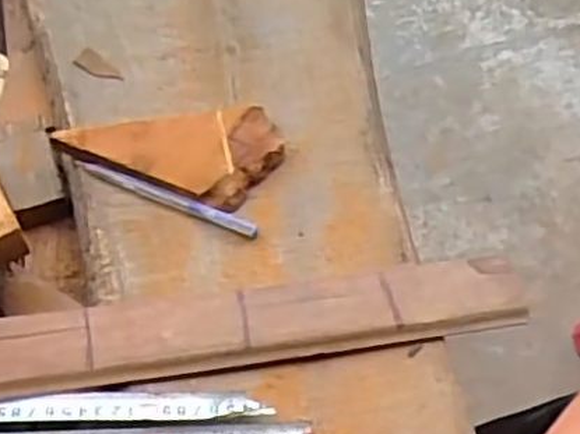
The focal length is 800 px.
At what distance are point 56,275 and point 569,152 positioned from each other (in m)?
1.085

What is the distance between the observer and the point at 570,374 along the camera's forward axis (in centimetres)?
127.2

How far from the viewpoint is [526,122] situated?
143.7 cm

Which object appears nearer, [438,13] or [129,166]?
[129,166]

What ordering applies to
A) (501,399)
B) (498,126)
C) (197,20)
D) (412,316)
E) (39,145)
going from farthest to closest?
(498,126) > (501,399) > (197,20) > (39,145) > (412,316)

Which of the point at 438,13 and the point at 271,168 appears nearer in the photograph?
the point at 271,168

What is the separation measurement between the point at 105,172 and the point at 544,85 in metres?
1.105

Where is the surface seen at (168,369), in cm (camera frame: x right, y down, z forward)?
(-7.6, 9.5, 49.0)

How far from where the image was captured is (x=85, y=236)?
0.542m

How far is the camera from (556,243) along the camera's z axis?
1338 mm

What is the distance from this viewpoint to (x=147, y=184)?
55.0 cm

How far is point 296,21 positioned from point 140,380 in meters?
0.326

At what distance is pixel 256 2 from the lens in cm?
65.8

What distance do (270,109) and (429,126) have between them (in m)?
0.841

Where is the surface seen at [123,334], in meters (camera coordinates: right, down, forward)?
(-0.104, 0.073, 0.491)

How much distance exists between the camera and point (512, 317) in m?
0.539

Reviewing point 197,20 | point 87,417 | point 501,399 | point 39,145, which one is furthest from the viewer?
point 501,399

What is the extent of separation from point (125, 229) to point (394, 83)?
0.975m

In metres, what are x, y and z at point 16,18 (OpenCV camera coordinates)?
(-0.232, -0.168, 0.663)

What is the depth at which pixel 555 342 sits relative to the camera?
1.259m

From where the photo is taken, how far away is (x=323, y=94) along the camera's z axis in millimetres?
623

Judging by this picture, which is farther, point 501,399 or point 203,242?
point 501,399

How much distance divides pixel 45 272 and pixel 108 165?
0.300 feet
